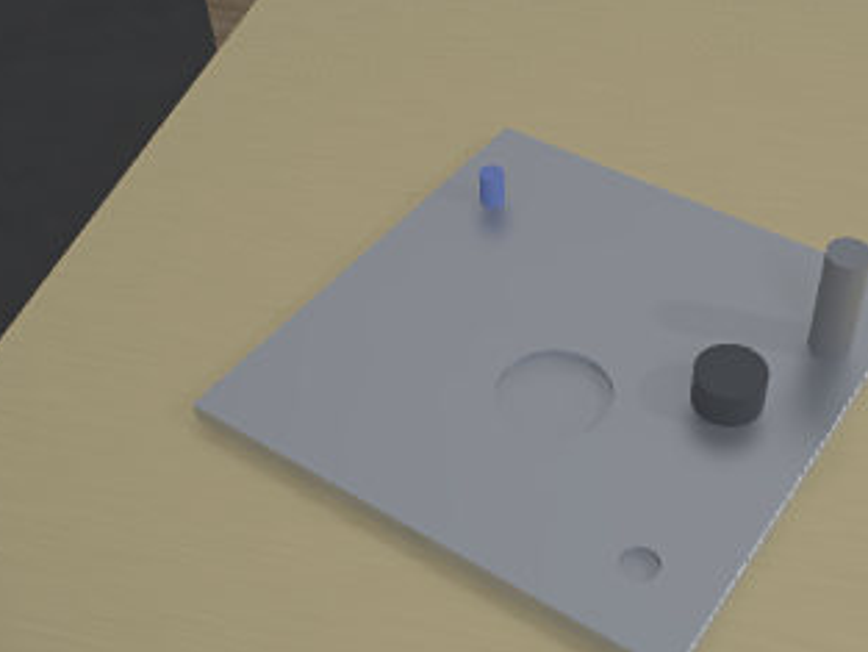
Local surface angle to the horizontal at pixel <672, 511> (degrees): 0 degrees
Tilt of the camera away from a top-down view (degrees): 45 degrees
